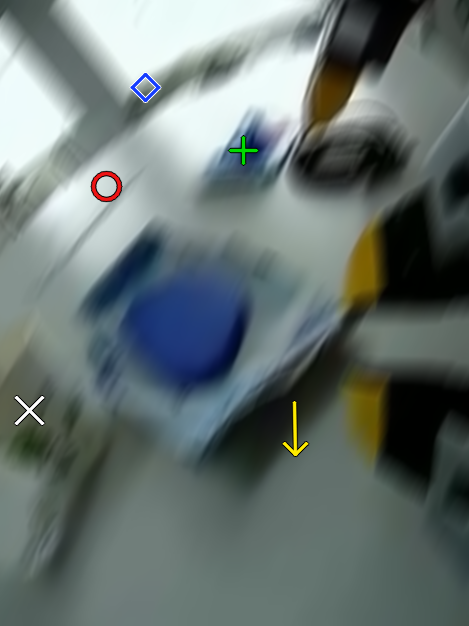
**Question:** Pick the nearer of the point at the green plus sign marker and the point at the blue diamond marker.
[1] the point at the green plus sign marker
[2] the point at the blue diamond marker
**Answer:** [1] the point at the green plus sign marker

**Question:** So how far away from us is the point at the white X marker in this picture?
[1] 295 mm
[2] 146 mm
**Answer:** [2] 146 mm

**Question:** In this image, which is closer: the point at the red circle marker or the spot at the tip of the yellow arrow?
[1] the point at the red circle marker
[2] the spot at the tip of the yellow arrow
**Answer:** [2] the spot at the tip of the yellow arrow

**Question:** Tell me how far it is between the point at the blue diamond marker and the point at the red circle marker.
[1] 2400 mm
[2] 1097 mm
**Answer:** [1] 2400 mm

